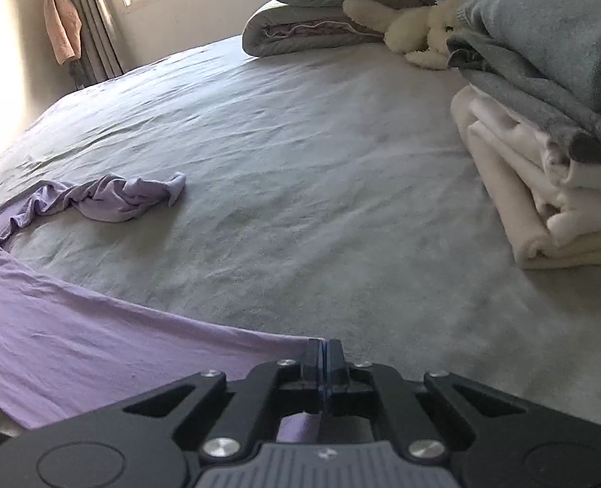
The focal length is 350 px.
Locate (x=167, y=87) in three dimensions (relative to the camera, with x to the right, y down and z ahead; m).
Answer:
(-0.347, -0.407, 0.794)

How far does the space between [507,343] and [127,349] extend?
0.697 ft

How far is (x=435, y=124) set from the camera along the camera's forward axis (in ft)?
1.058

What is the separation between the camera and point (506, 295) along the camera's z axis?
159 mm

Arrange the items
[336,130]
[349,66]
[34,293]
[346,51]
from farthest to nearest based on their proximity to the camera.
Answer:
[346,51] → [349,66] → [336,130] → [34,293]

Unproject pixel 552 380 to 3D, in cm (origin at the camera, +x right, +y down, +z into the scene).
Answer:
(11.3, 6.0, 11.9)

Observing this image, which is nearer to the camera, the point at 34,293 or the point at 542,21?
the point at 542,21

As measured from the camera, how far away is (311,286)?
7.77 inches

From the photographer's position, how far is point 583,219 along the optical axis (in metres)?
0.141

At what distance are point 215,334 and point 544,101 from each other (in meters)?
0.216

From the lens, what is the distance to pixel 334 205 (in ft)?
0.826

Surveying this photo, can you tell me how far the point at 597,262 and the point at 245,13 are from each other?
8.592ft

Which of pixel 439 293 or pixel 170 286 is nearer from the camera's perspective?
pixel 439 293

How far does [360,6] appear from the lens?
1.804 ft

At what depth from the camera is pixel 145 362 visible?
0.593ft

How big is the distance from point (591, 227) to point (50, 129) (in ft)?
4.874

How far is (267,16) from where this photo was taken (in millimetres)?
697

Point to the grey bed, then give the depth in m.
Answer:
(321, 185), 0.276 m
